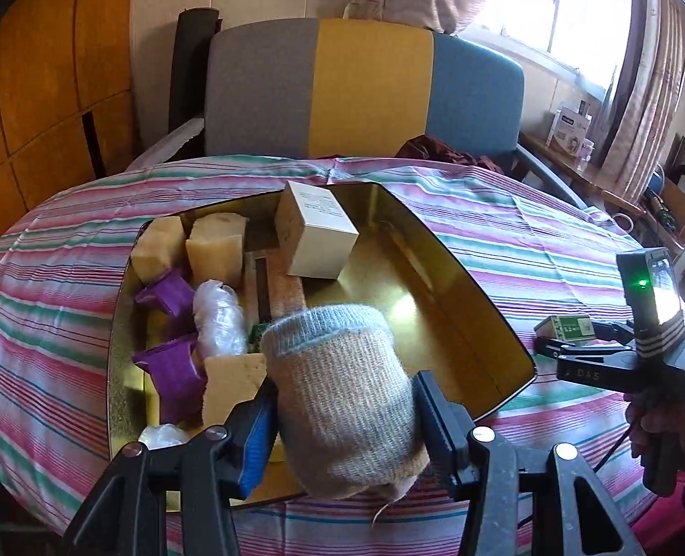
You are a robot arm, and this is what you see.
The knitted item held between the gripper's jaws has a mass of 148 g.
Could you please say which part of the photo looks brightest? The window at the upper right looks brightest, with its panes washed out to white.
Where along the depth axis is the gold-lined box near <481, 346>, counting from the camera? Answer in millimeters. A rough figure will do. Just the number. 220
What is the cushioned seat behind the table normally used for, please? Sitting on
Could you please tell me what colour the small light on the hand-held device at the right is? The small light is green.
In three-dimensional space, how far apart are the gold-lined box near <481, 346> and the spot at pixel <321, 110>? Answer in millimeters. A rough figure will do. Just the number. 886
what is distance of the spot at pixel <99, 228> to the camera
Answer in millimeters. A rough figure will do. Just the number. 348
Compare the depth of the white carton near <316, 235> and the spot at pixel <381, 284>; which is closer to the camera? white carton near <316, 235>
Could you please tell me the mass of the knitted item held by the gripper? The knitted item has a mass of 148 g.
